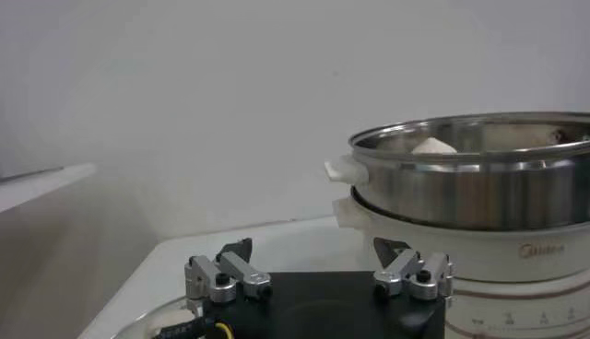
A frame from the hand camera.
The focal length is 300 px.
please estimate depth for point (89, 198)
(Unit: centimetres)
I'd say 68.9 centimetres.

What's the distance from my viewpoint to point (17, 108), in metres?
0.633 metres.

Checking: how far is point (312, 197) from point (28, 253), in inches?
Roughly 27.2 inches.

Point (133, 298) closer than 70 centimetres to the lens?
yes

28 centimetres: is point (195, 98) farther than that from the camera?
yes

